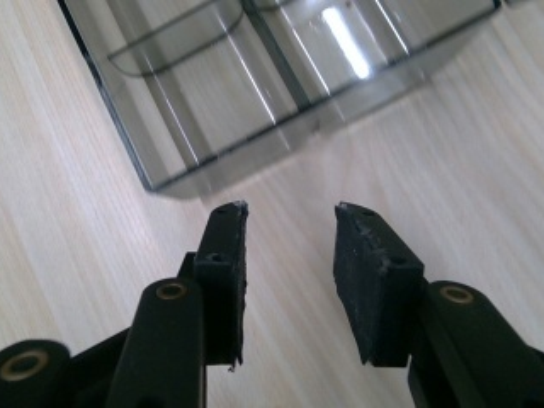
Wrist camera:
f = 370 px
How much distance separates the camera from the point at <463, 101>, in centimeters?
Roughly 16 cm from the viewpoint.
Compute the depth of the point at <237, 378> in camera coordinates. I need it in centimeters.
The camera is 15 cm from the point at <237, 378>.
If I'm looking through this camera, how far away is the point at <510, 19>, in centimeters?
16 cm from the camera.
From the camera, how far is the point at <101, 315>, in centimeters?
Maybe 16 cm.
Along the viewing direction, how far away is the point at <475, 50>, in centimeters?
Maybe 16 cm.
